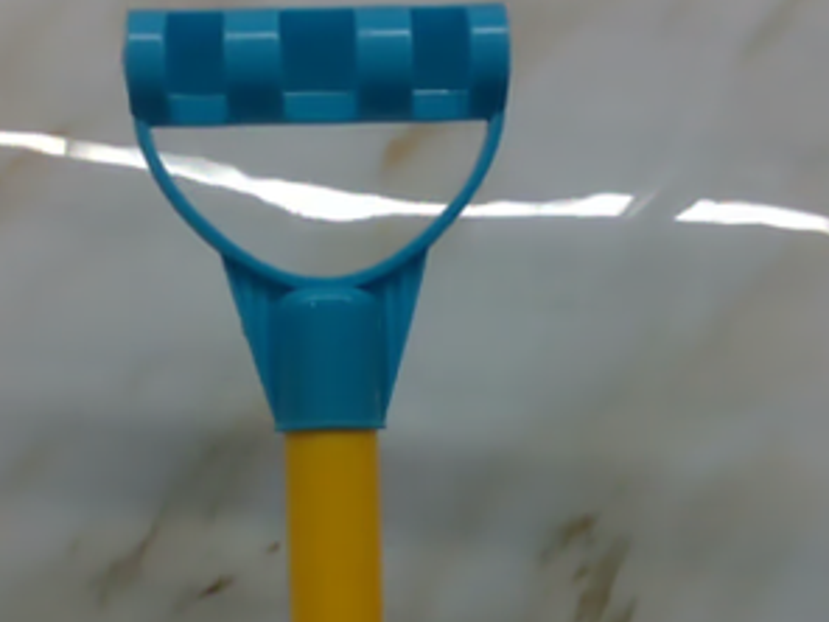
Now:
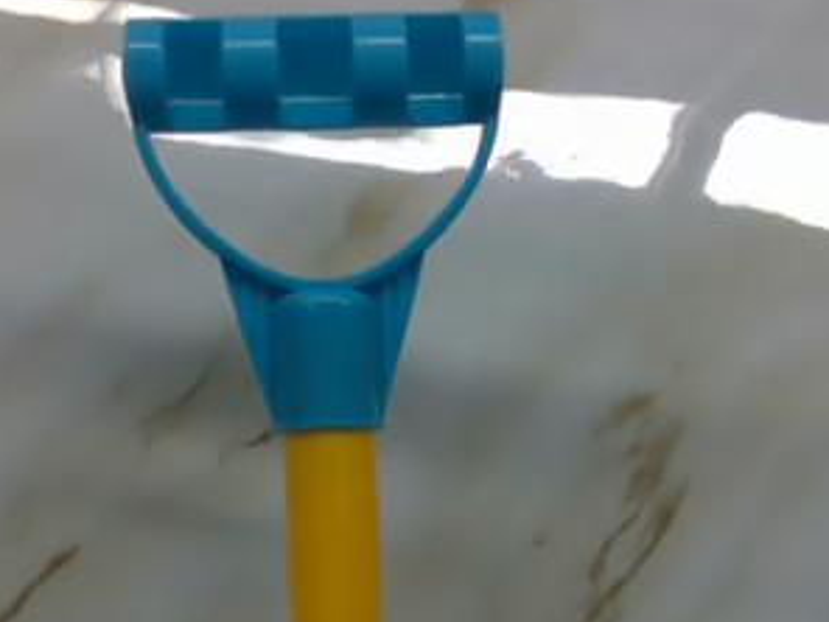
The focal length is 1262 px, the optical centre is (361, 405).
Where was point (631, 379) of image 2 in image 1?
[577, 499]
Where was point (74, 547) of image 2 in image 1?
out of view
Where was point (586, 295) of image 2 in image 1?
[528, 419]
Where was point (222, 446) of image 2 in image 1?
[181, 595]
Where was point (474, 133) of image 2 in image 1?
hidden
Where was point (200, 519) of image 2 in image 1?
out of view
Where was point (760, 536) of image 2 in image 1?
out of view
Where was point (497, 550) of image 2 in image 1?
out of view
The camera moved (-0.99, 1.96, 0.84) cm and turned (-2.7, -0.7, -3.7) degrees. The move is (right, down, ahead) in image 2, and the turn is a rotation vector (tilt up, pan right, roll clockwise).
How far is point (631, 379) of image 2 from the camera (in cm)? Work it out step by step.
Same point in image 1: (577, 499)
Lens distortion: small
Without the rotation = (577, 499) rotated by (2.7, 0.7, 3.7) degrees = (588, 454)
Disparity in y = 454 − 379 = 75 px
Pixels from centre = 454 − 405 = 49 px
Depth = (focal length × move down − pixels from centre × move ahead) / disparity = (1262 × 1.96 − 49 × 0.84) / 75 = (2473.52 − 41.16) / 75 = 2432.36 / 75 = 32.4 cm
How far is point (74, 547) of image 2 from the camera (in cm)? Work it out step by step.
Same point in image 1: out of view, so can't triangulate
Estimated depth ≈ 30.5 cm
